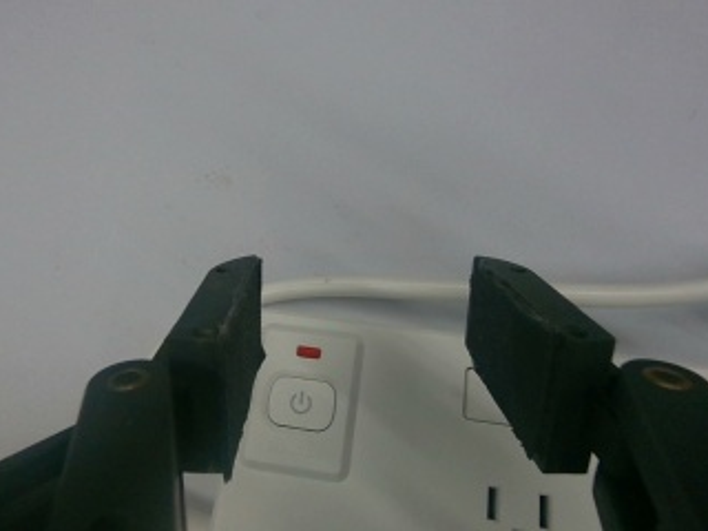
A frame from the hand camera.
| 3D distance between the power button seen at x=297, y=403 and the point at x=363, y=388 | 2cm |
| measured depth of the strip seen at x=408, y=443 | 12cm |
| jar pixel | not in view |
